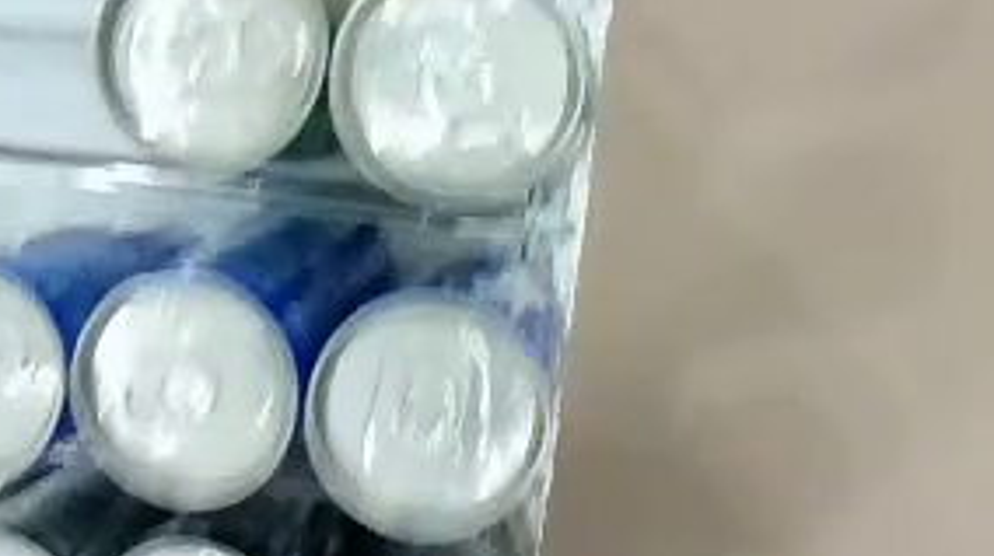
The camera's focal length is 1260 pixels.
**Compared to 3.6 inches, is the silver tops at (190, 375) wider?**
No.

